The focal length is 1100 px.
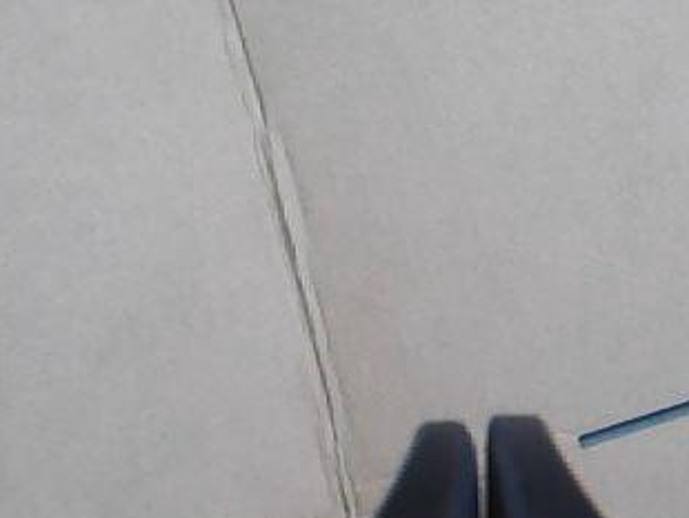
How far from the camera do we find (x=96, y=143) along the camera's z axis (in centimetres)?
30.7

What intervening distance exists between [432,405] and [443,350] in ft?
0.049

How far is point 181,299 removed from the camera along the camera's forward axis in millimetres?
292

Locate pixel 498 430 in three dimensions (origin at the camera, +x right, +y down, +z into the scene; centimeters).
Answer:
(1.6, 1.8, 11.3)

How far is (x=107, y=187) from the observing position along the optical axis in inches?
11.87

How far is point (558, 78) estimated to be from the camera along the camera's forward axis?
0.313 meters

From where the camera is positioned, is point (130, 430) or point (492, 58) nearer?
point (130, 430)

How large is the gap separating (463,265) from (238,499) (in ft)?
0.273

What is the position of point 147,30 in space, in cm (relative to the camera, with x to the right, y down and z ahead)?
(-5.7, -6.7, 32.9)

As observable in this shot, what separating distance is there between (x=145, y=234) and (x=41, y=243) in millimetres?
25

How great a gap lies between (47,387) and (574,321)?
13.1 centimetres

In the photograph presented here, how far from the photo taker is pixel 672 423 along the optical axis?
0.272 metres

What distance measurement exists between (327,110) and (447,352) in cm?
8.2

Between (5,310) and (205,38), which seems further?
(205,38)

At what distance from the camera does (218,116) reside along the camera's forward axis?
1.051 ft

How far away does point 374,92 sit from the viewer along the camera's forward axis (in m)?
0.321

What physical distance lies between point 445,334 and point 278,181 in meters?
0.066

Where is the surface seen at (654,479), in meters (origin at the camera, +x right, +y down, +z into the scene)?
(0.076, 0.054, 0.267)

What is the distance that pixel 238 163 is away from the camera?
0.315m

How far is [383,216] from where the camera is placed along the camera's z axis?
1.002 ft
